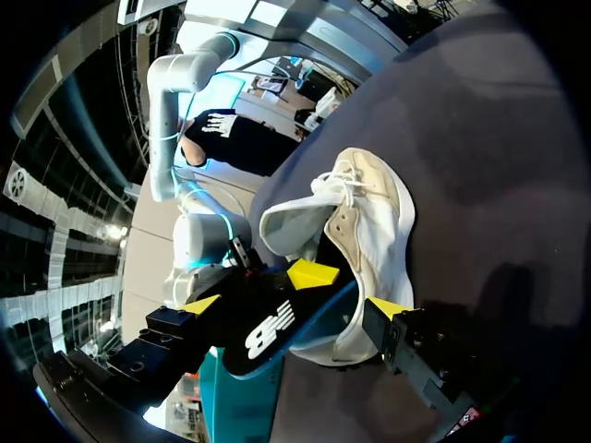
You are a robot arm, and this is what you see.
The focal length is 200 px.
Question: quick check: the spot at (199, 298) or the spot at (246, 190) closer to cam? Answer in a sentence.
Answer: Pretty sure it's the spot at (199, 298).

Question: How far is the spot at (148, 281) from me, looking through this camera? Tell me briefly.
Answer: Maybe 1740 millimeters.

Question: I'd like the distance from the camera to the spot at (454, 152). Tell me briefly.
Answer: Estimated at 159 millimeters.

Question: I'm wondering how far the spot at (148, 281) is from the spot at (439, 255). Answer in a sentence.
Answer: They're about 2501 millimeters apart.

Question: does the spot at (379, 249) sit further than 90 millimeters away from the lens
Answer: Yes.

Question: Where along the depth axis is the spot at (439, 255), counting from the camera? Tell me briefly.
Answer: About 159 millimeters from the camera.

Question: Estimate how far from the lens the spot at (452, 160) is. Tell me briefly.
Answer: Around 162 millimeters.

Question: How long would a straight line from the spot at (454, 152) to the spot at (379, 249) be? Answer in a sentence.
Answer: I'd say 159 millimeters.

